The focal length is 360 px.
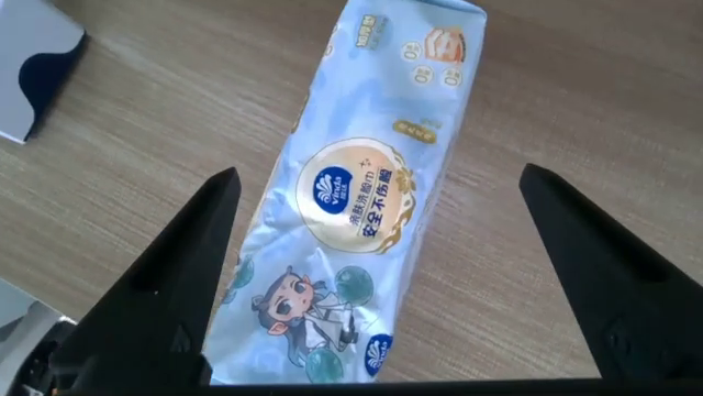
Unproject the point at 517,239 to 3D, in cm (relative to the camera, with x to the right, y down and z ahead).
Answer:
(12.6, 3.2, 27.0)

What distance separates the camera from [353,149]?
18.7cm

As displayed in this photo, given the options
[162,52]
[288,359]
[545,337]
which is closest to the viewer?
[288,359]

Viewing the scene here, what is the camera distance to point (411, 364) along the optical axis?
25.6cm

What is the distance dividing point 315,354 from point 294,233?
0.060 meters

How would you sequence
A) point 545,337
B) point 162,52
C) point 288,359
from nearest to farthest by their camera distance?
point 288,359
point 545,337
point 162,52

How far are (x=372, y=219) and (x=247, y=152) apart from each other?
0.496 feet

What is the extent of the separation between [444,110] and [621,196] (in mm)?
179

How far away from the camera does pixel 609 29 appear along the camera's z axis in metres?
0.288

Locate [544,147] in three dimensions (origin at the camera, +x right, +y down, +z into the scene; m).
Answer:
(0.151, -0.038, 0.280)

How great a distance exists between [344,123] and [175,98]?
7.45 inches

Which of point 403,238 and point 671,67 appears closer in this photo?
point 403,238

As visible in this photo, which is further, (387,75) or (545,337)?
(545,337)

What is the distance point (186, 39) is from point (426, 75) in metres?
0.229

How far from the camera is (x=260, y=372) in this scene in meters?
0.172

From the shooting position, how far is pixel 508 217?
0.896 ft

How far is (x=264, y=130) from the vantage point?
0.959 feet

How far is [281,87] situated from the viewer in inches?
11.72

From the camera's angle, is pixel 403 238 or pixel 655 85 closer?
pixel 403 238

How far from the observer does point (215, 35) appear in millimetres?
308

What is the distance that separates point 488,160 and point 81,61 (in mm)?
356

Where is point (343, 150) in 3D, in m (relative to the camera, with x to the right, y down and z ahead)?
(-0.004, -0.024, 0.187)

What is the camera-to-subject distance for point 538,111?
0.284 metres
